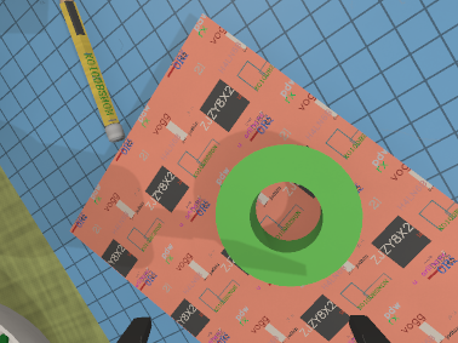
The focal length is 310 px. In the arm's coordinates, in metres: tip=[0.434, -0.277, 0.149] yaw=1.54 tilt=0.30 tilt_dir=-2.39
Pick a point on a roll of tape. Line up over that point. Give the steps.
Roll of tape: pixel (305, 250)
Going straight down, the gripper lands at: (266, 267)
Error right in the image ≈ 0.019 m
Error up in the image ≈ 0.017 m
Image right, in the arm's axes = (cos(yaw), sin(yaw)) = (cos(1.54), sin(1.54)) = (0.031, 1.000)
Image up, in the arm's axes = (-sin(yaw), cos(yaw)) = (-1.000, 0.031)
Move = error right × image right + error up × image up = 0.019 × (0.031, 1.000) + 0.017 × (-1.000, 0.031) = (-0.016, 0.020) m
Goal = tip + move = (0.434, -0.277) + (-0.016, 0.020) = (0.418, -0.257) m
Length of the move = √((-0.016)² + 0.020²) = 0.026 m
Lined up before moving (within 0.02 m)? 0.026 ≥ 0.02, so no
